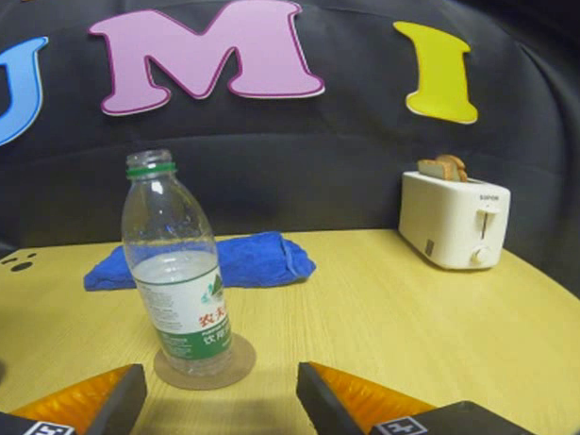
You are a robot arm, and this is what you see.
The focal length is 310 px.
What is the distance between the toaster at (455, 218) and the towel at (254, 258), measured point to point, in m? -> 0.32 metres
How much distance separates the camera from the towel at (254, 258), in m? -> 0.45 metres
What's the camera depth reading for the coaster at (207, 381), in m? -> 0.22 metres
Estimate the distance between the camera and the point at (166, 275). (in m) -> 0.18 metres
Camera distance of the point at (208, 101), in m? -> 0.46 metres
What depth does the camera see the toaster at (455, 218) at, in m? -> 0.40 metres
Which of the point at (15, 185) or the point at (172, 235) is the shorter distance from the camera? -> the point at (172, 235)
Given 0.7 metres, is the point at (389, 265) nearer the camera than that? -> yes
